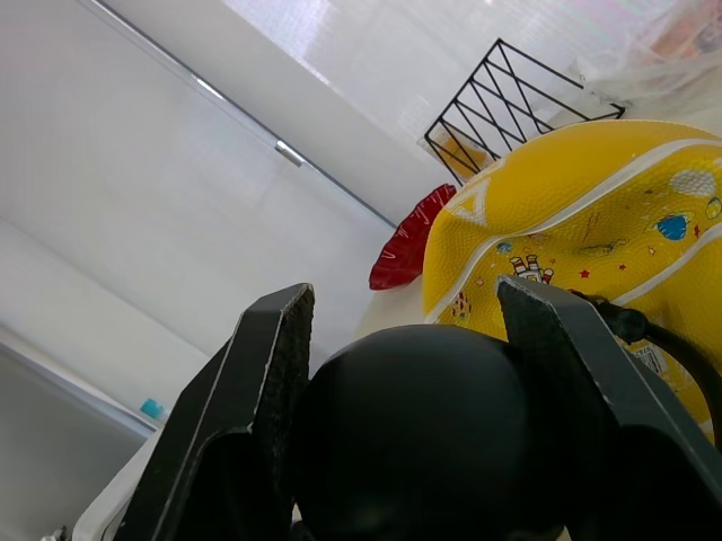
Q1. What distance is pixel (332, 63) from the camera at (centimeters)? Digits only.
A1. 84.9

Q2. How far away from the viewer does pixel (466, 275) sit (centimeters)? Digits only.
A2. 24.9

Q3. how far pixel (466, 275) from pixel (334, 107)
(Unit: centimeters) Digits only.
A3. 74.8

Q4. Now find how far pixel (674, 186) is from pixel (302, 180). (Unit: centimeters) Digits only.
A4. 96.4

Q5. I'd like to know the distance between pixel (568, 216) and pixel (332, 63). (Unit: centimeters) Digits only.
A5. 76.6

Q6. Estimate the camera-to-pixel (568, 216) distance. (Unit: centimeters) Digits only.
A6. 19.4

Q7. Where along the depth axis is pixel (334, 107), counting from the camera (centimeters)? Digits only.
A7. 91.0

